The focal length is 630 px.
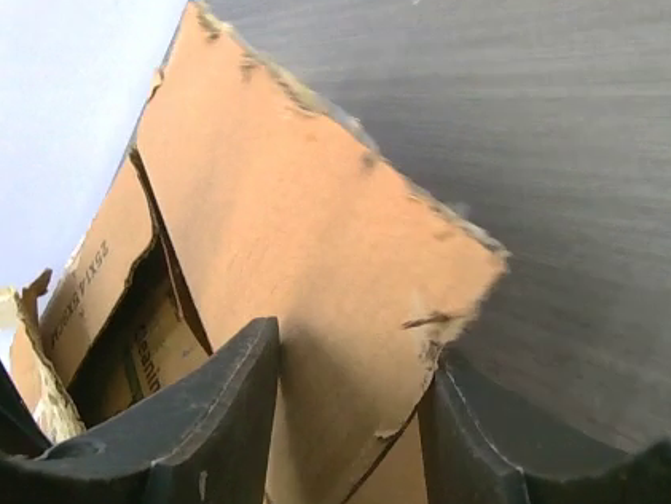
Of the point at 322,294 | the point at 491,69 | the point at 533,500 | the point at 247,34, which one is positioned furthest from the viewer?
the point at 247,34

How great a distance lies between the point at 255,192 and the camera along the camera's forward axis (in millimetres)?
188

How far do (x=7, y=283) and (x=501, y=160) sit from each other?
2.093ft

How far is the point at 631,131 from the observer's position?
20.3 centimetres

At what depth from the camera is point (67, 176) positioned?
0.714 meters

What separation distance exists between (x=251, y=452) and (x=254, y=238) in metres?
0.081

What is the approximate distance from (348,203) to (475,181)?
0.116m

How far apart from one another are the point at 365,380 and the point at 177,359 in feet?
0.526

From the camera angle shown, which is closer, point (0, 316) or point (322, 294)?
point (322, 294)

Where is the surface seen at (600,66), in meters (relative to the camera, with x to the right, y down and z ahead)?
(0.096, -0.067, 0.223)

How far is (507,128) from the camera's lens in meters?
0.248

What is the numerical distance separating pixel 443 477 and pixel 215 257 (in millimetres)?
115

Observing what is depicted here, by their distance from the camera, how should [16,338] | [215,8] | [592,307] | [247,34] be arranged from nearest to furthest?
[592,307]
[16,338]
[247,34]
[215,8]

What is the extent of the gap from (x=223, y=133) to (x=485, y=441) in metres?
0.166

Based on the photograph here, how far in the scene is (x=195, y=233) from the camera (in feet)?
0.697

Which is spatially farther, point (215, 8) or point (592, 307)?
point (215, 8)

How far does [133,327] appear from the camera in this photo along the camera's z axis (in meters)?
0.300

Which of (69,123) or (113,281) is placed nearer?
(113,281)

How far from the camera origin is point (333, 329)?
141 mm

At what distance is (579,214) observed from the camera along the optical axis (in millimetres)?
209

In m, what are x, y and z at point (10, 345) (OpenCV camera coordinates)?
(-0.153, 0.044, 0.297)

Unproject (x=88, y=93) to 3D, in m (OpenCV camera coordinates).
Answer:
(-0.275, -0.176, 0.706)

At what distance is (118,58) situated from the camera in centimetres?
71.3
